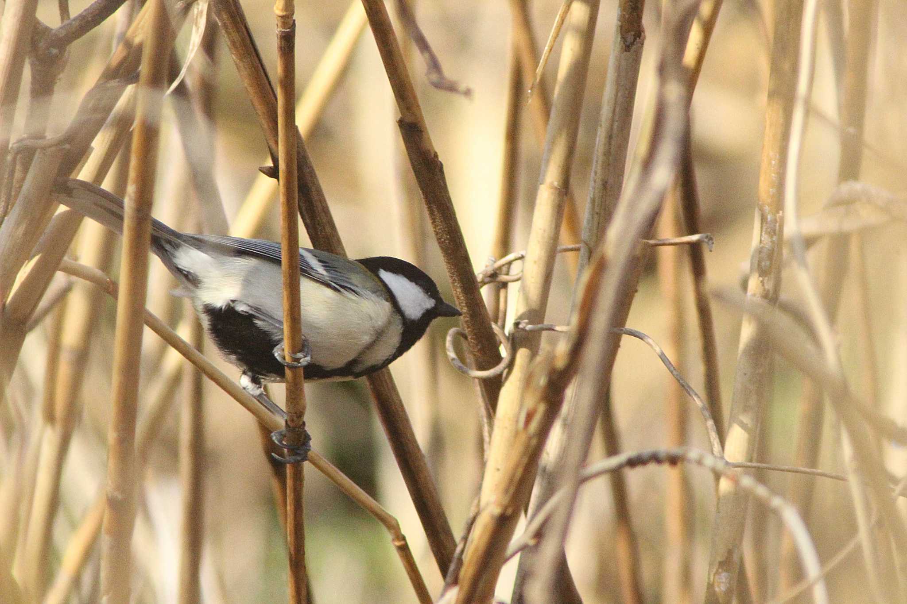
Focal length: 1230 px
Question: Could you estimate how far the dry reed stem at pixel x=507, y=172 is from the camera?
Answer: approximately 40.6 centimetres

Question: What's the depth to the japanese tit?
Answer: approximately 44.9 centimetres

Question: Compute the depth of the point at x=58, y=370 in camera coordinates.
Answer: approximately 39.9 centimetres

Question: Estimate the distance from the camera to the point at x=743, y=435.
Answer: approximately 34.0 centimetres

